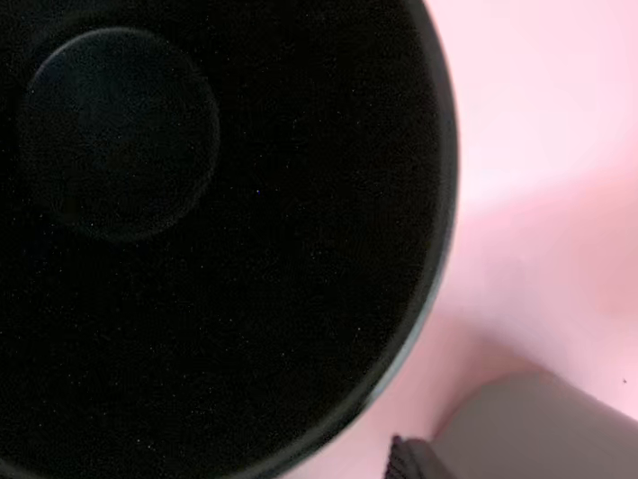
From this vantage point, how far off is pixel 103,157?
Around 16.0 centimeters.
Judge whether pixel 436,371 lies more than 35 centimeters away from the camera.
no
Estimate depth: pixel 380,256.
It's 10.4 centimeters away.
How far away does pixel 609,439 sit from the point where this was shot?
20.2 centimeters, roughly.
